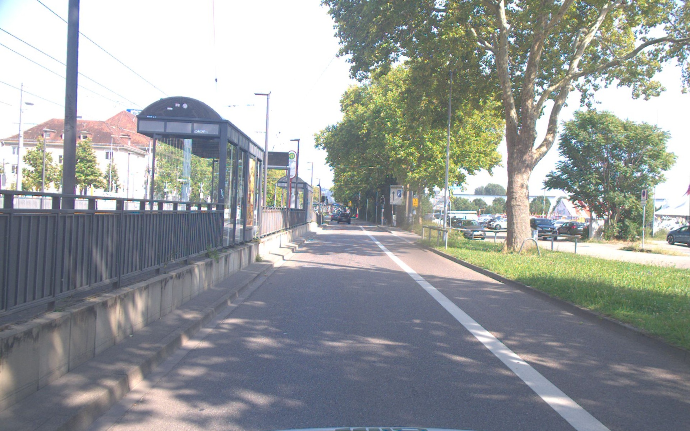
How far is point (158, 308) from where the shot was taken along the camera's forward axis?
7.16m

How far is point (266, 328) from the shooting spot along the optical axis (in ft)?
24.3

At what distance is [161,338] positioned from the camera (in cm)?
616

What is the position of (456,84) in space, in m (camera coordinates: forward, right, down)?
(29.20, 5.34, -6.11)

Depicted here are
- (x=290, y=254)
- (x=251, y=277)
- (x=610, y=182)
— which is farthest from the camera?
(x=610, y=182)

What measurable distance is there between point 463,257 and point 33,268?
1503 cm

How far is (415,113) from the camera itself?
27113mm

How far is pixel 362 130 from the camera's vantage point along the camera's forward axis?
5673 centimetres

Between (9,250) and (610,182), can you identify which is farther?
(610,182)

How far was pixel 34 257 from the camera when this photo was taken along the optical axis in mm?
4442

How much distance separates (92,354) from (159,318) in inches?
73.5

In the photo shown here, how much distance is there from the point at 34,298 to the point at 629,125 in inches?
1715

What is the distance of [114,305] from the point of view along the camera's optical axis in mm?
5684

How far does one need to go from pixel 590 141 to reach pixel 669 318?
3622 centimetres

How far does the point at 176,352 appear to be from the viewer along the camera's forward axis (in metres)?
6.09

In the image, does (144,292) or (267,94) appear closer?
(144,292)

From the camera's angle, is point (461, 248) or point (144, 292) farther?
point (461, 248)

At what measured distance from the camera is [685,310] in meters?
7.73

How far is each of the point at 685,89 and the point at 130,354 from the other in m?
24.9

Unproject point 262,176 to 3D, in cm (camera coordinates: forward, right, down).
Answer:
(1731, -264, -101)

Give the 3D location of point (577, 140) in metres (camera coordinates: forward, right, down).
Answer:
(42.59, 16.64, -5.03)

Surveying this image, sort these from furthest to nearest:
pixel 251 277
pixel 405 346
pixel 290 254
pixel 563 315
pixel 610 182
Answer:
1. pixel 610 182
2. pixel 290 254
3. pixel 251 277
4. pixel 563 315
5. pixel 405 346

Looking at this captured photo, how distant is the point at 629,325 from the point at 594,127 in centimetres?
3722
